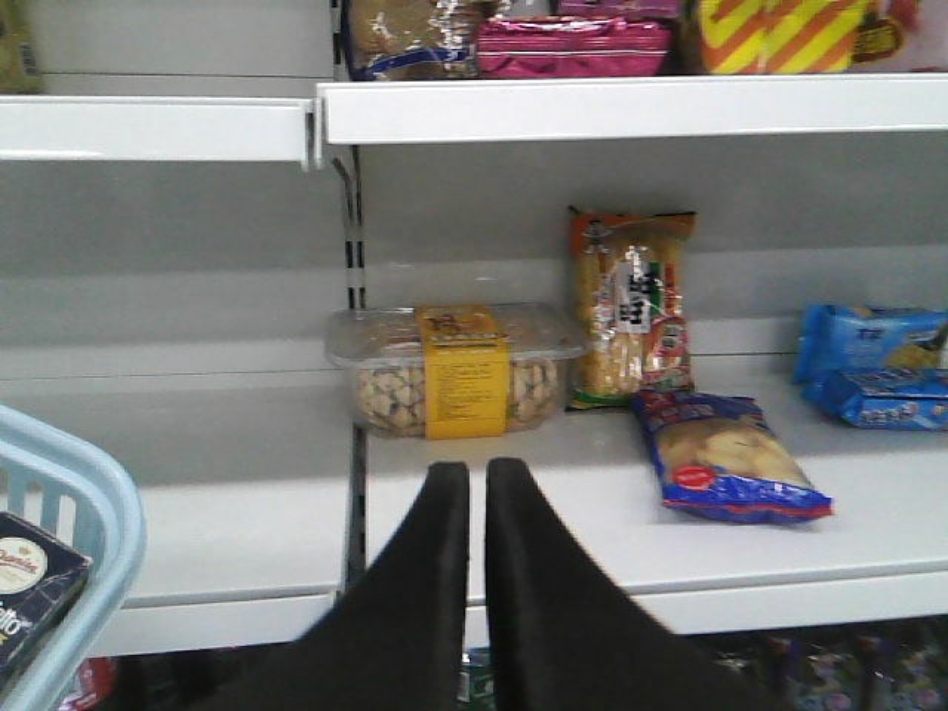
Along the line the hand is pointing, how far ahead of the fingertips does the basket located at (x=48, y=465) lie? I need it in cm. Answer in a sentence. Ignoring sideways offset, the basket located at (x=48, y=465) is ahead of the fingertips along the approach axis by 18.0 centimetres.
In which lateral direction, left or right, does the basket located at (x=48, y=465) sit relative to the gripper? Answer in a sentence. Relative to the gripper, the basket located at (x=48, y=465) is on the left.
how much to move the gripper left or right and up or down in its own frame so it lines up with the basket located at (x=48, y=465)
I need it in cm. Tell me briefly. It's 18.5 centimetres left and 10.1 centimetres down.
